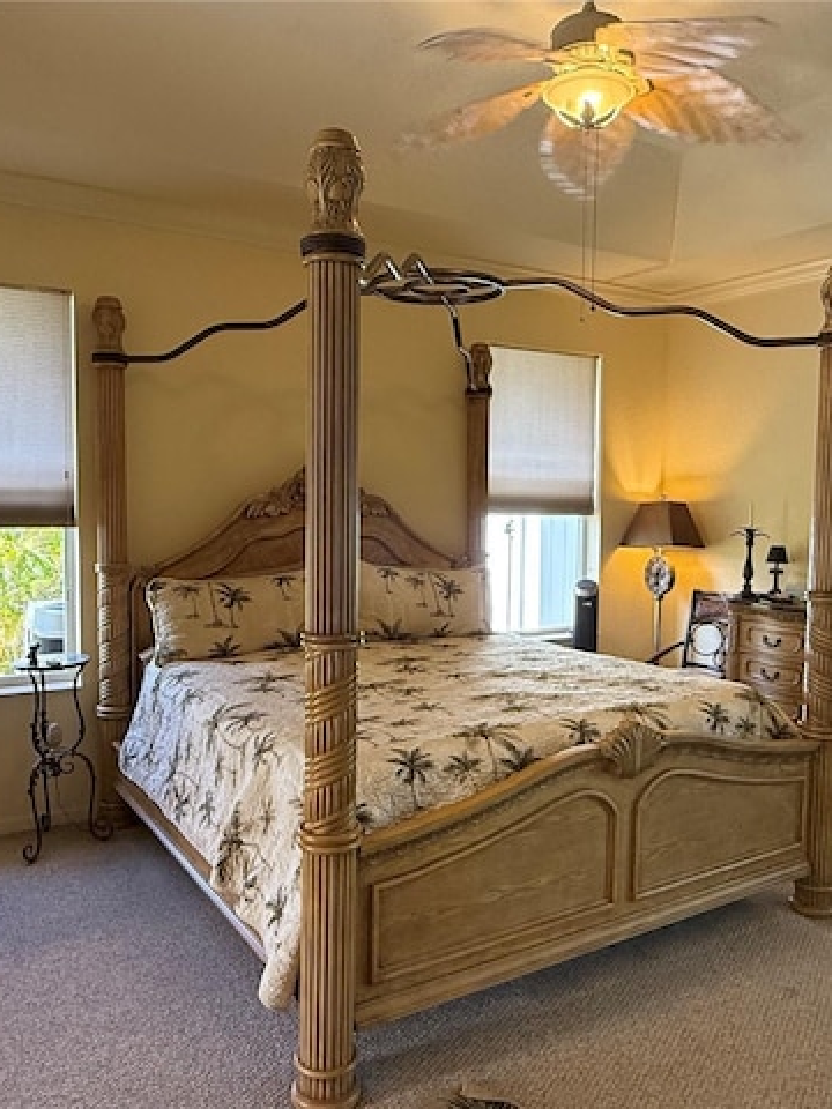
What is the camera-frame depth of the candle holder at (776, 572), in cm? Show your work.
Edges: (777, 543), (777, 598)
Actual span parallel to the image plane ≈ 28.9 cm
Span in pixels = 598 − 543 = 55 px
Focal length ≈ 890 px
Distance = focal length × actual span / span in pixels = 890 × 28.9 / 55 = 467.7 cm
